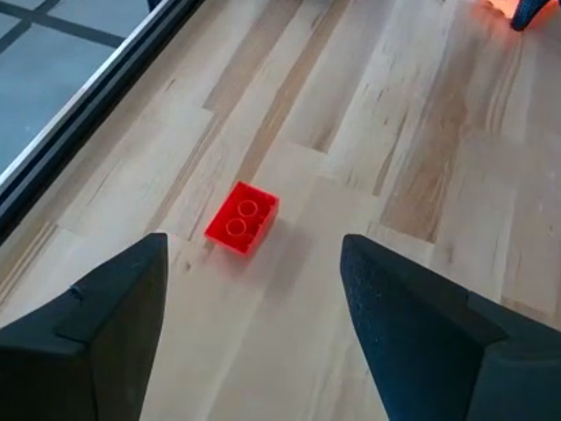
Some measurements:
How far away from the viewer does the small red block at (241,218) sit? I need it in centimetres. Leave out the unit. 29.2
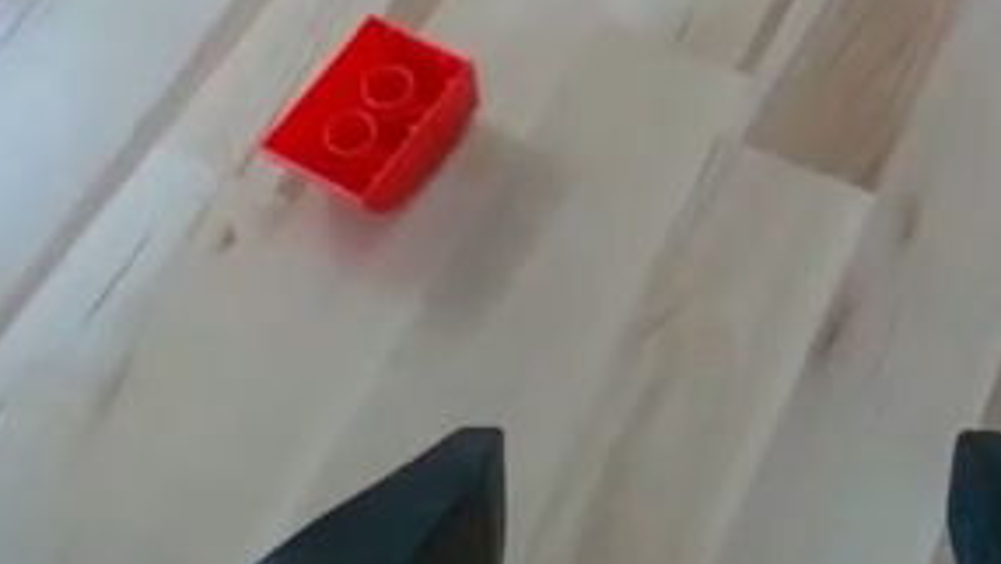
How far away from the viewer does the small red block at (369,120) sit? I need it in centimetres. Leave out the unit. 27.7
